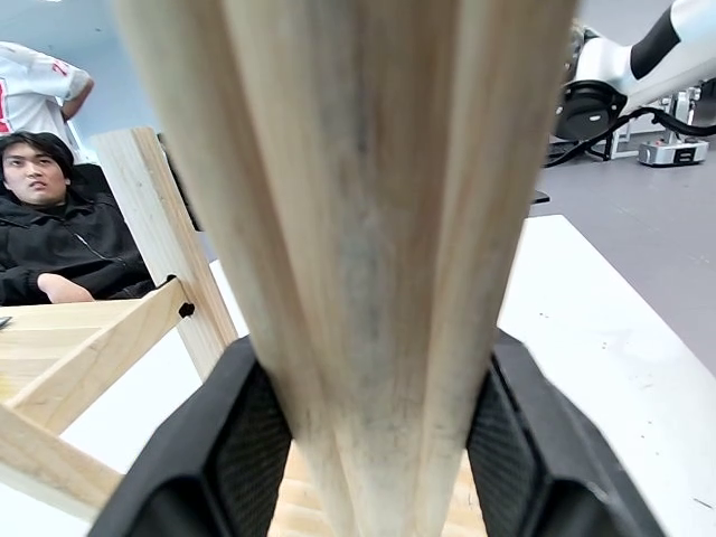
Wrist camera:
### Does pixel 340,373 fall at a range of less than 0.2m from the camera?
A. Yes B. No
A.

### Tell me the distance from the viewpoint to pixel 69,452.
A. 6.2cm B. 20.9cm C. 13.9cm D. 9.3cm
C.

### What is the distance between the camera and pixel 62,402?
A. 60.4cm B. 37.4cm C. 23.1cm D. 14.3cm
D.

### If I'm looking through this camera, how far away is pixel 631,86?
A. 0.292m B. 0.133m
A.

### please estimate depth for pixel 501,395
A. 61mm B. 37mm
A.

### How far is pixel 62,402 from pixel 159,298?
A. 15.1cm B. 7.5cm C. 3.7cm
B.

